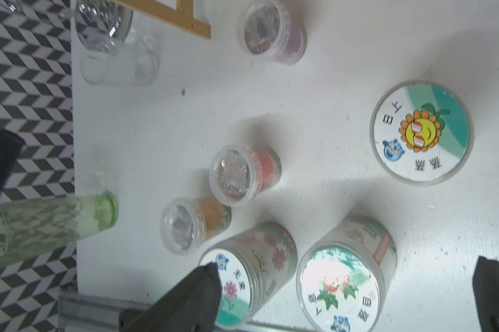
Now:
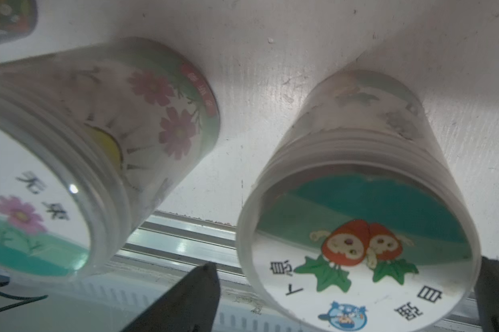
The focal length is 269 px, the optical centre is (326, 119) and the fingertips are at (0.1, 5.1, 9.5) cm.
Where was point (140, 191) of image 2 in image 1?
[265, 281]
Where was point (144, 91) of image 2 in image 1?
[268, 241]
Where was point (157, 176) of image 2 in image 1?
[270, 276]
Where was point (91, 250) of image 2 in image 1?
[249, 305]
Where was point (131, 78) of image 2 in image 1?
[264, 237]
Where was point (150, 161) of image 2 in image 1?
[268, 269]
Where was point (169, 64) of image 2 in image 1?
[276, 230]
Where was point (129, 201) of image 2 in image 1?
[262, 283]
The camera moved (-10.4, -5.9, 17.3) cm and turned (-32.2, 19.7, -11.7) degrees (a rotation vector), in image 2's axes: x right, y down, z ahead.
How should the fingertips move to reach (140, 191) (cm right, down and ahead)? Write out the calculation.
Same point in image 1: (265, 281)
Lens distortion: small, but non-square pixels can throw off triangulation
Depth by eye ≈ 10.9 cm
Right of the camera ≈ -7.6 cm
Down from the camera ≈ 2.7 cm
From the fingertips = (right, down, depth) - fingertips = (-7.6, 2.7, 10.9) - (0.1, 5.1, 9.5) = (-7.7, -2.4, 1.4) cm
Would the fingertips close on that exact spot? no
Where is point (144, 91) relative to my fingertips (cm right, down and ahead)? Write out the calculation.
Same point in image 1: (268, 241)
Lens distortion: small, but non-square pixels can throw off triangulation
Depth by eye ≈ 12.4 cm
Right of the camera = (x - centre x) × depth / focal length = (144 - 326) × 12.4 / 269 = -8.4 cm
Down from the camera = (y - centre y) × depth / focal length = (91 - 119) × 12.4 / 269 = -1.3 cm
From the fingertips = (right, down, depth) - fingertips = (-8.4, -1.3, 12.4) - (0.1, 5.1, 9.5) = (-8.5, -6.4, 2.9) cm
Would the fingertips close on that exact spot? no
